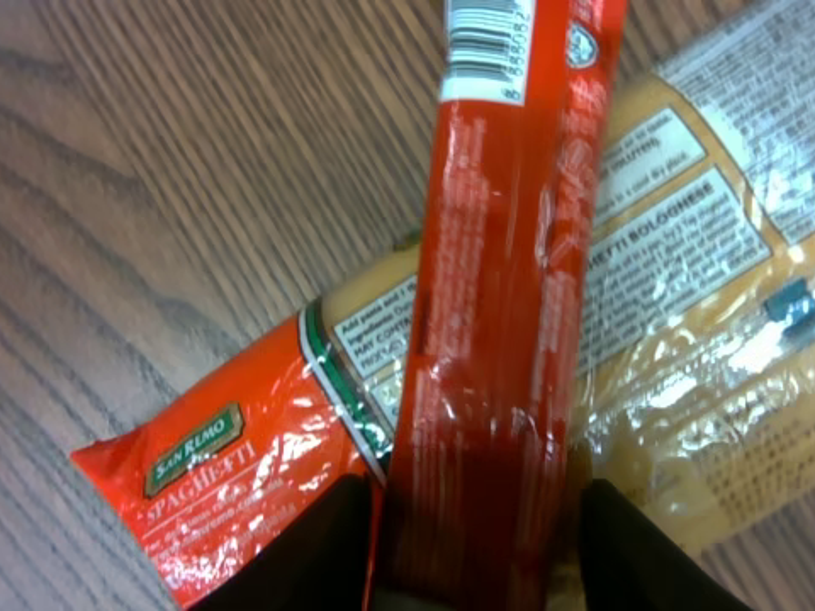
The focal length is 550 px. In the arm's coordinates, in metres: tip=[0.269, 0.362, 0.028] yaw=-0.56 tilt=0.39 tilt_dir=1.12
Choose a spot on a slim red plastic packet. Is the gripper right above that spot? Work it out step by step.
Slim red plastic packet: pixel (471, 510)
Where the gripper would land: (477, 505)
Error right in the picture ~ -0.001 m
Error up in the picture ~ 0.003 m
Picture right, in the arm's axes = (cos(yaw), sin(yaw)) = (cos(-0.56), sin(-0.56)) = (0.847, -0.531)
Picture up, in the arm's axes = (-sin(yaw), cos(yaw)) = (0.531, 0.847)
Move = error right * picture right + error up * picture up = -0.001 * (0.847, -0.531) + 0.003 * (0.531, 0.847) = (0.001, 0.003) m
Target = tip + move = (0.269, 0.362) + (0.001, 0.003) = (0.270, 0.365) m
Distance to move = sqrt(0.001**2 + 0.003**2) = 0.003 m
Lined up (within 0.02 m)? 0.003 < 0.02, so yes
